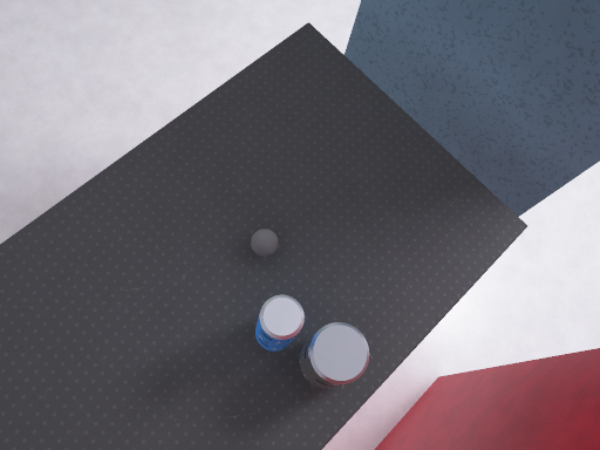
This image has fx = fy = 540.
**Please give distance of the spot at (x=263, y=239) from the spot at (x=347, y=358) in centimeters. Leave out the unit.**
20.9

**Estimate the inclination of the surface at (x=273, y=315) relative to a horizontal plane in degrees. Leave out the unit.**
0

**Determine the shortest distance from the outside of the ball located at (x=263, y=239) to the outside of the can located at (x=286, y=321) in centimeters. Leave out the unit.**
8.1

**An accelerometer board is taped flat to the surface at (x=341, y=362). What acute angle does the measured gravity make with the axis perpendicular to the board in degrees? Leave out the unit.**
0

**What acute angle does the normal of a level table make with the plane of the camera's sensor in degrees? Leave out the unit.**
69

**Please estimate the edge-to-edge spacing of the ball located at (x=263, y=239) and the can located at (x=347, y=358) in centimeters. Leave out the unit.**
13.0

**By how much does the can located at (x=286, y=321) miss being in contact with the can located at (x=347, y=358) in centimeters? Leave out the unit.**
1.8

